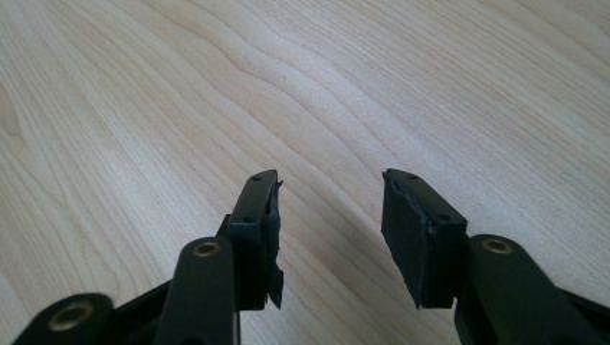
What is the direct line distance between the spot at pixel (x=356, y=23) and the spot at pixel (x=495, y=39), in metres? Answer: 0.067
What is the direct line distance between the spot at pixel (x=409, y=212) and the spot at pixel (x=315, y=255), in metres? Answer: 0.061
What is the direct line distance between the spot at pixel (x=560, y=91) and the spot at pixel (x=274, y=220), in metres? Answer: 0.144
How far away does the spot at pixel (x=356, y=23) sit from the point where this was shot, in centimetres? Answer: 16.0
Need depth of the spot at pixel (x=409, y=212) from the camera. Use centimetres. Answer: 7.9
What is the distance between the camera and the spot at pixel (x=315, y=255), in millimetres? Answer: 131
